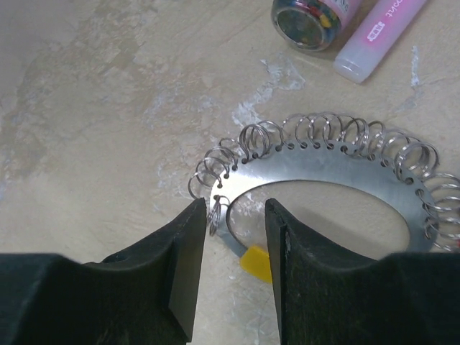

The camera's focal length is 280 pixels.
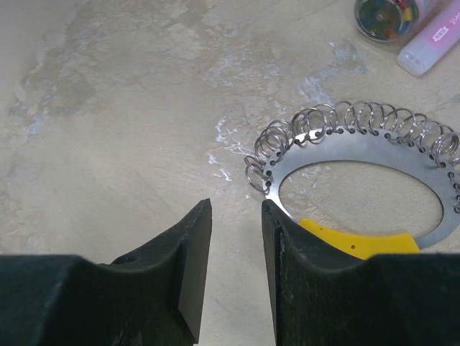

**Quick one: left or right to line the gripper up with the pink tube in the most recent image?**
right

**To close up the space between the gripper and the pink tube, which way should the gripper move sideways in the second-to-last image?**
right

